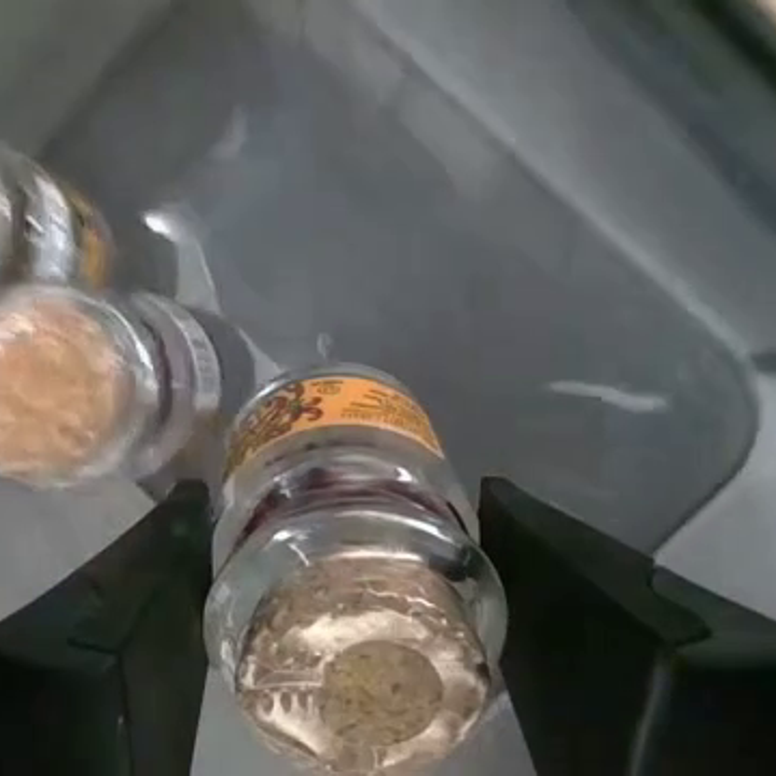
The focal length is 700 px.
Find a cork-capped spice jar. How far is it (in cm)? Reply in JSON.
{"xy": [337, 466], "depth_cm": 9.2}
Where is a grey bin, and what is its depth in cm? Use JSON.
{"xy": [557, 281], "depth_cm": 17.0}
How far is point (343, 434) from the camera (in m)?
0.100
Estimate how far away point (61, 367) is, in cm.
11.6
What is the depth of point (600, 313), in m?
0.169
